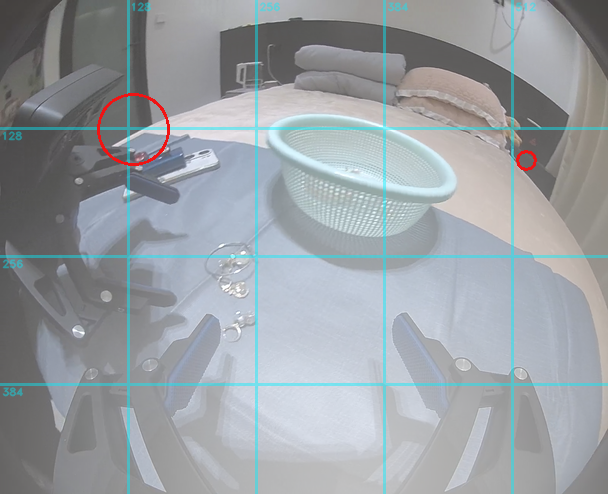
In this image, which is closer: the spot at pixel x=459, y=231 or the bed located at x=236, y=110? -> spot at pixel x=459, y=231
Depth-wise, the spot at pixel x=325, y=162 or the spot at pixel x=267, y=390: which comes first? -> spot at pixel x=267, y=390
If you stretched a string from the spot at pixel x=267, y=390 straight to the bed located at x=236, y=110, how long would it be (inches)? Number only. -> 30.7
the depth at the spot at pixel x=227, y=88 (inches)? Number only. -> 68.6
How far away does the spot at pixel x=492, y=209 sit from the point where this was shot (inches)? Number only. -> 12.1
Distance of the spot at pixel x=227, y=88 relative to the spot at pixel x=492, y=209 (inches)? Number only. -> 91.2
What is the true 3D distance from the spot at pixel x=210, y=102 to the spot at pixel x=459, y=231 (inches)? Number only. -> 91.8
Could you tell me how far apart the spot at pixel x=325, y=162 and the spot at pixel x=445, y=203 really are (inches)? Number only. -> 7.4
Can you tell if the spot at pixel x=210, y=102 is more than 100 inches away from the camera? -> No
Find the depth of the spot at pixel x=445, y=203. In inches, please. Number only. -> 11.5
